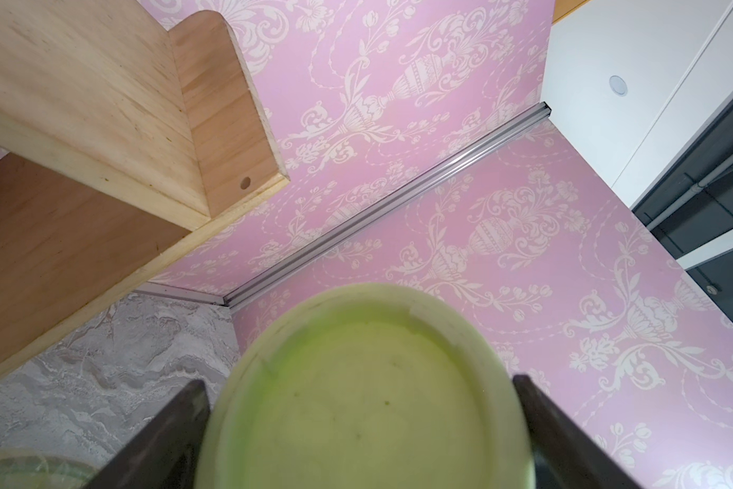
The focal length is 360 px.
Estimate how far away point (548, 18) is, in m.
0.661
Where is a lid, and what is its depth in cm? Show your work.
Pixel: (368, 412)
Opposite edges: (219, 399), (517, 399)
Span in the image = 517 − 219 = 298 px
Real span ≈ 7.6 cm
Depth = focal length × real span / span in the image = 360 × 7.6 / 298 = 9.2 cm
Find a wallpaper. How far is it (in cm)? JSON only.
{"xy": [523, 242], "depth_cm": 81.2}
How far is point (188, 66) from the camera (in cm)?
28.7
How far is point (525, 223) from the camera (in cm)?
82.5
